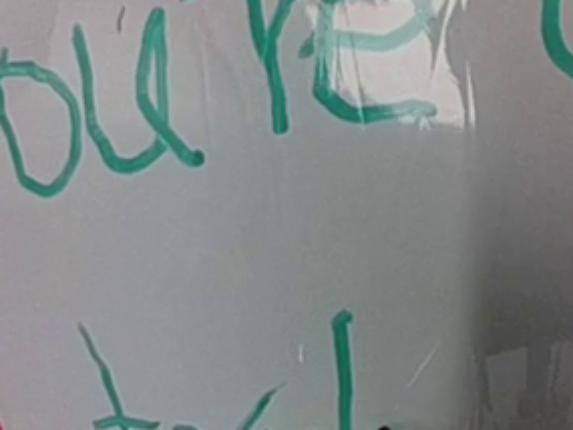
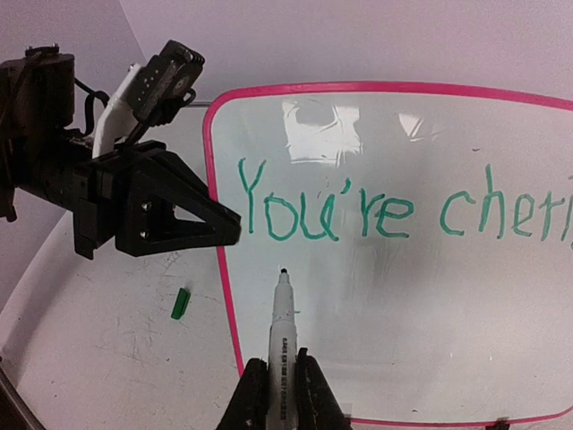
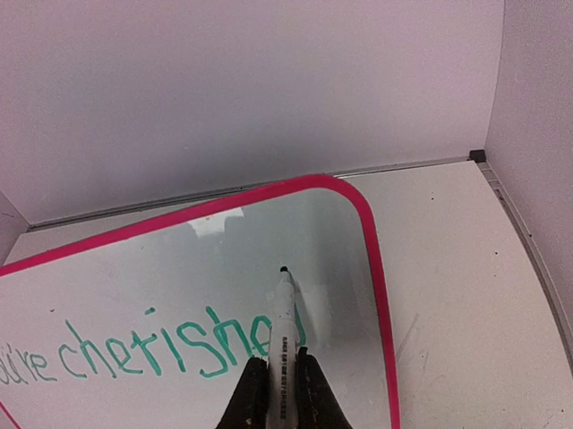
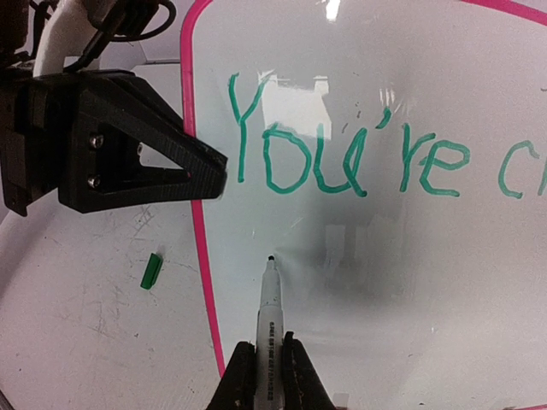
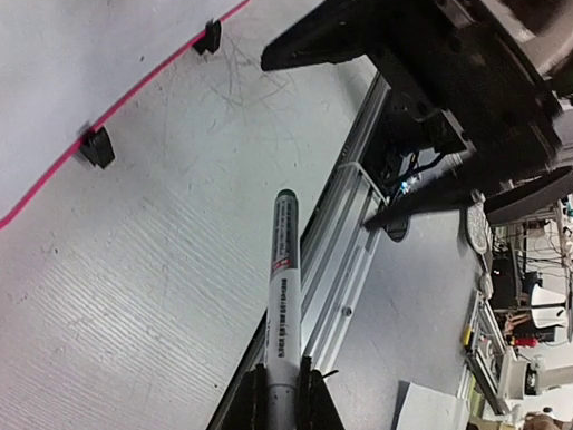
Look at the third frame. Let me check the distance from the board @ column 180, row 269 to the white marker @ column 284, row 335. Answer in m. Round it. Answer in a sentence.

Measured point to point, the board @ column 180, row 269 and the white marker @ column 284, row 335 are 0.06 m apart.

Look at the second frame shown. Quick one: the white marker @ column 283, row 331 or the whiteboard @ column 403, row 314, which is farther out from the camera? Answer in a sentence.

Depth comparison of the whiteboard @ column 403, row 314 and the white marker @ column 283, row 331: the farther is the whiteboard.

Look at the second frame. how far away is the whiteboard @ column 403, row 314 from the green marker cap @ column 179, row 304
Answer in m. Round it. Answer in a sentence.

The whiteboard @ column 403, row 314 lies at a distance from the green marker cap @ column 179, row 304 of about 0.28 m.

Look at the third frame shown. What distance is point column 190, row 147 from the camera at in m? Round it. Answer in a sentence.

Measured from the camera, point column 190, row 147 is 0.53 m away.

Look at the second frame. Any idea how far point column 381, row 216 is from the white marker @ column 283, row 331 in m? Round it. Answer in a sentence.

The white marker @ column 283, row 331 lies at a distance from point column 381, row 216 of about 0.10 m.

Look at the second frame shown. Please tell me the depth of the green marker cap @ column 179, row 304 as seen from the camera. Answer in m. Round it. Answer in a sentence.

The camera sees the green marker cap @ column 179, row 304 at a depth of 0.37 m.

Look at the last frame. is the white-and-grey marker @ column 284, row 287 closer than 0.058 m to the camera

no

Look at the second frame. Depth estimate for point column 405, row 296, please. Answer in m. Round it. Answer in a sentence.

The depth of point column 405, row 296 is 0.18 m.

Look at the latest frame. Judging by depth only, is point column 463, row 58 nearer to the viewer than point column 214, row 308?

yes

